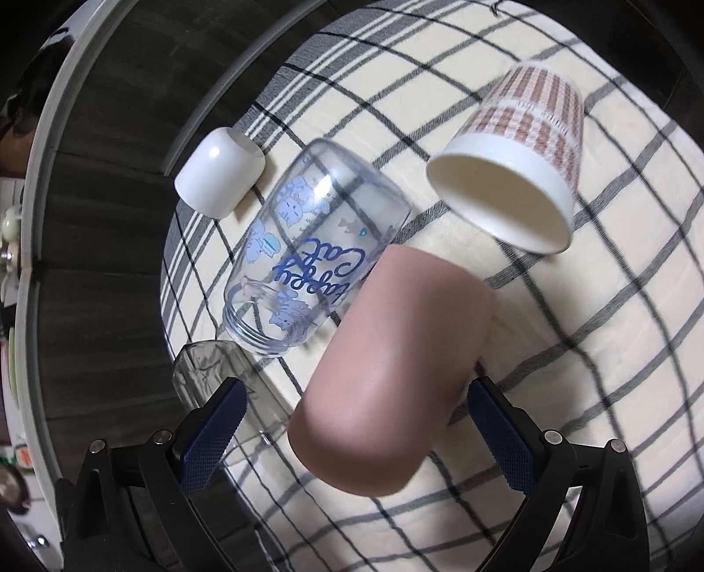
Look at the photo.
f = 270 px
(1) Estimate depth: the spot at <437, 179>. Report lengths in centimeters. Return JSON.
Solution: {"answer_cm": 11.7}
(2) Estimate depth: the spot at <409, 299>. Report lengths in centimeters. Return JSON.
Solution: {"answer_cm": 9.8}
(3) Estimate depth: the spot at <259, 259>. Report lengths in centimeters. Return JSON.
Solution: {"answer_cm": 12.6}
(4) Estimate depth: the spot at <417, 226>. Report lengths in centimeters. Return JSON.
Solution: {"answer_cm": 15.8}
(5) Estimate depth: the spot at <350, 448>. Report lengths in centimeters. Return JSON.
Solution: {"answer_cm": 9.8}
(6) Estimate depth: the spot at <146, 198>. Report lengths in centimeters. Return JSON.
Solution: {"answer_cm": 52.7}
